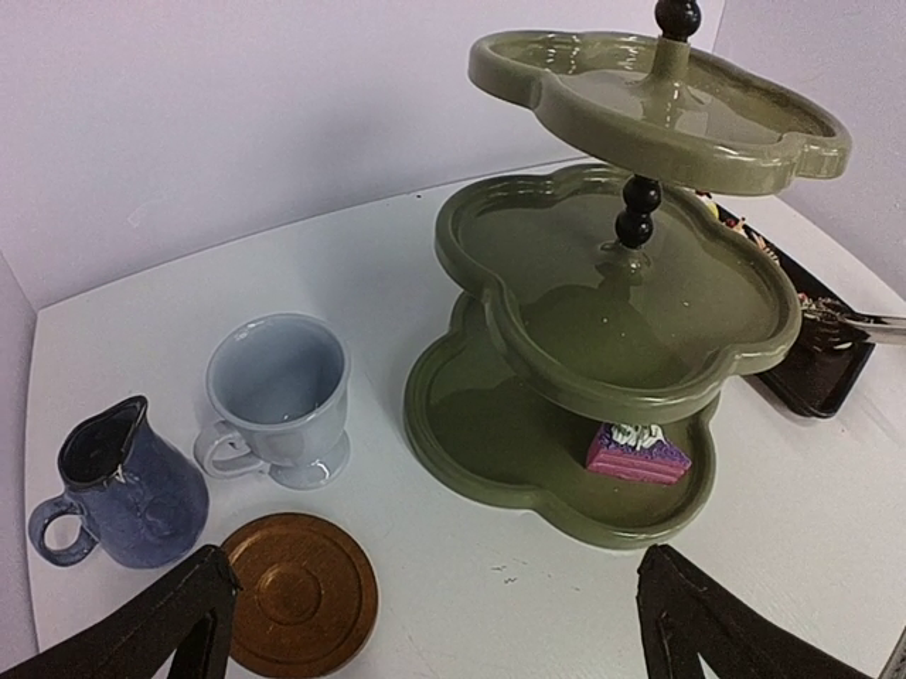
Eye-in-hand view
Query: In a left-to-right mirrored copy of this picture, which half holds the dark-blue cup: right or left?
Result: right
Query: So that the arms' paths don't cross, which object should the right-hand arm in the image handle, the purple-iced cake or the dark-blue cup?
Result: the purple-iced cake
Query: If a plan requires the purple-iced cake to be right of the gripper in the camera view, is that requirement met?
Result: yes
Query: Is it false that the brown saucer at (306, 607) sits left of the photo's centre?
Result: no
